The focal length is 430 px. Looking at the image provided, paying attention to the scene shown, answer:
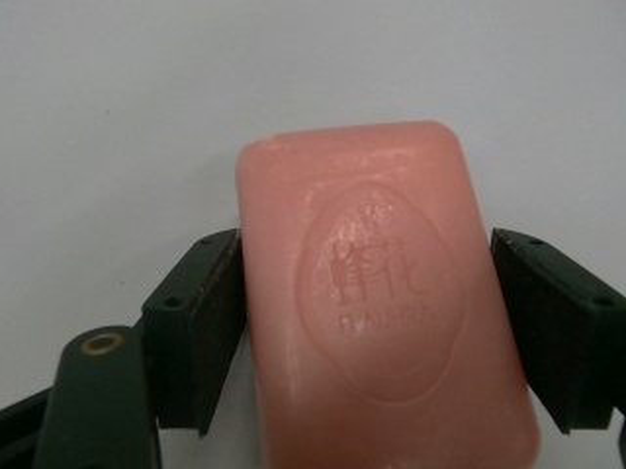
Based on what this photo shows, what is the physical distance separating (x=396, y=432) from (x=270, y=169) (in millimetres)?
55

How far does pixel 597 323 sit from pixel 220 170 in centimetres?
9.5

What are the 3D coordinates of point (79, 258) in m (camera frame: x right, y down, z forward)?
(-0.061, 0.006, 0.111)

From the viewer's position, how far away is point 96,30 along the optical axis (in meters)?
0.134

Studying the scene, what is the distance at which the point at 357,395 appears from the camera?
0.075 m

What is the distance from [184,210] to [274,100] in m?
0.042

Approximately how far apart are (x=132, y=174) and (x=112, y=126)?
1.7cm

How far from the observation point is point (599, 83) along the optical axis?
5.21 inches

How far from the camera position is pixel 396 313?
0.078m

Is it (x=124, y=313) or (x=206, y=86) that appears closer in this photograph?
(x=124, y=313)

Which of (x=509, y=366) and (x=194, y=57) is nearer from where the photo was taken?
(x=509, y=366)

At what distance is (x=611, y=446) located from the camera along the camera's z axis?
9.6cm

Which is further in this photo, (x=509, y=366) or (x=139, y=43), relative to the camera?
(x=139, y=43)

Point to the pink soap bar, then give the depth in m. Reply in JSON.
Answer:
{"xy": [384, 294], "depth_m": 0.079}

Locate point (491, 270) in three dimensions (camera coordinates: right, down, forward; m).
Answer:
(0.036, 0.007, 0.084)

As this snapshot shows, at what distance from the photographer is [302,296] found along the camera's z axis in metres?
0.079

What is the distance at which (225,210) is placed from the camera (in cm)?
11.6

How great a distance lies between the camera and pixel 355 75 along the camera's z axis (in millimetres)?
131
